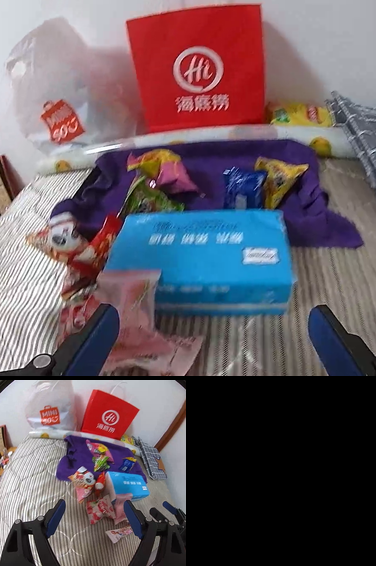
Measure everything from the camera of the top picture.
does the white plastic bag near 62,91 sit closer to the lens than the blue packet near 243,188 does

No

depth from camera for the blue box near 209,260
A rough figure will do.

19 centimeters or so.

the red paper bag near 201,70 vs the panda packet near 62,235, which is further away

The red paper bag.

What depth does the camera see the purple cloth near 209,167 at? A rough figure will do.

I'd say 43 centimeters.

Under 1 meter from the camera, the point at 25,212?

Yes

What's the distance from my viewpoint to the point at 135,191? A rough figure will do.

Around 30 centimeters.

